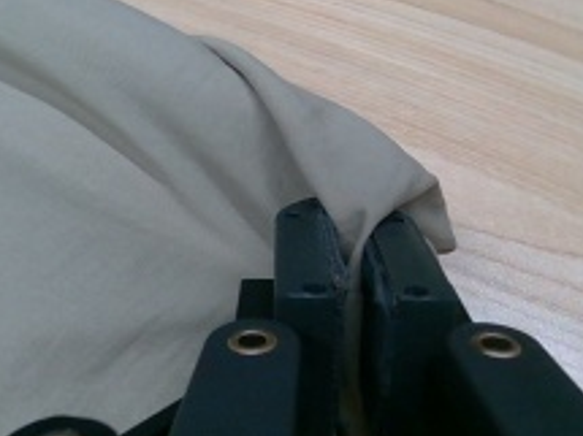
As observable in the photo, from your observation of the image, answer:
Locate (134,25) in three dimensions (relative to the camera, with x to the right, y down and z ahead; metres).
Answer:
(-0.039, -0.048, 0.147)

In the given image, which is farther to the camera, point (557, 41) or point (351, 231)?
point (557, 41)

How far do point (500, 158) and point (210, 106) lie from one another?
8.0 cm

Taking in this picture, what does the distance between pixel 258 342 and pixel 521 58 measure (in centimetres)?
14.5

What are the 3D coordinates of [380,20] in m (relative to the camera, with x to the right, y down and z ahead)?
(0.028, -0.063, 0.189)

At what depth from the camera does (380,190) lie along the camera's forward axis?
0.341ft

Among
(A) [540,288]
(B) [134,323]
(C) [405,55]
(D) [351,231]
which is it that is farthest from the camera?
(C) [405,55]

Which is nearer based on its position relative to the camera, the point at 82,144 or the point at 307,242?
the point at 307,242

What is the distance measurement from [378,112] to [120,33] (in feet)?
0.238

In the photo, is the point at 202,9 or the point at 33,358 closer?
the point at 33,358

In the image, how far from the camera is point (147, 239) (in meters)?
0.131

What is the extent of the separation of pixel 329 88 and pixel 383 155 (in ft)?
0.221

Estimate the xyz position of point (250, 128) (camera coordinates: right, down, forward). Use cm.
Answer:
(-0.9, -2.0, 13.3)

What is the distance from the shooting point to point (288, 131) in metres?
0.121

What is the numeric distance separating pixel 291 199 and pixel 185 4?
0.337ft

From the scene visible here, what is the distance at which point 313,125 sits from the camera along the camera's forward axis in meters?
0.121

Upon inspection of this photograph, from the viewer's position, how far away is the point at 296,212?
10.2 centimetres

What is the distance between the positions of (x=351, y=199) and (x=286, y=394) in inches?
1.95

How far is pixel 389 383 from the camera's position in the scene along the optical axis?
78 mm

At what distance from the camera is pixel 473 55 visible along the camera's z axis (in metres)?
0.181

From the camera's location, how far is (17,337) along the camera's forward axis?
12.0 centimetres

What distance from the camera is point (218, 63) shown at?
0.476 ft

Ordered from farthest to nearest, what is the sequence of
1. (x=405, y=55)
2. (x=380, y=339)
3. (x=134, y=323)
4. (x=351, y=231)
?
(x=405, y=55), (x=134, y=323), (x=351, y=231), (x=380, y=339)
